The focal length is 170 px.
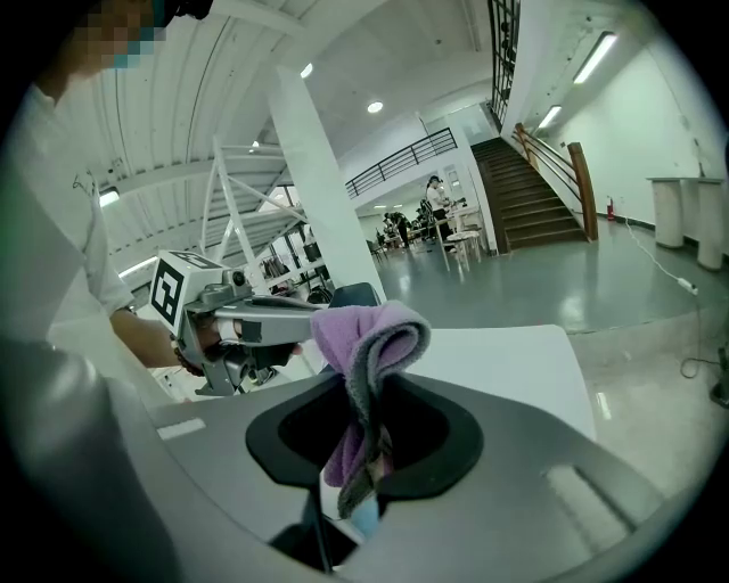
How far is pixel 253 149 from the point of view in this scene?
2.683ft

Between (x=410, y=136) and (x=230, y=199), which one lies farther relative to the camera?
(x=410, y=136)

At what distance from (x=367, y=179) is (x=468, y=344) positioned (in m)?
7.258

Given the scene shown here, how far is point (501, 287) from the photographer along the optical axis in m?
1.366

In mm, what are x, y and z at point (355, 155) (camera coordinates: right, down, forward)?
(-428, -5347, 5933)

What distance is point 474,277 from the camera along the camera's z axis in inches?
70.67

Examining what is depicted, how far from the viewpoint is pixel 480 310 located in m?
1.249

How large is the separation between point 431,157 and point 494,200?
4.303 meters

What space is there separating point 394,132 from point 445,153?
7.106 ft

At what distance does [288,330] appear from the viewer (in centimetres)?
14.6

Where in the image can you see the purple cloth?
(362, 342)

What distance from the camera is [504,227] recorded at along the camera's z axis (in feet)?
6.217

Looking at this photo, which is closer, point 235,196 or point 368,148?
point 235,196

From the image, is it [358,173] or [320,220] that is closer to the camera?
[320,220]

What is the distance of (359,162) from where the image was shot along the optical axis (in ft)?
19.767

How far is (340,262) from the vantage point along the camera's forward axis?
3.713 ft

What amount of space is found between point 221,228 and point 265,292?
1.462 m

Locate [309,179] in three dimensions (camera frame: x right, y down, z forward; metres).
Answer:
(-0.366, -0.693, 0.962)
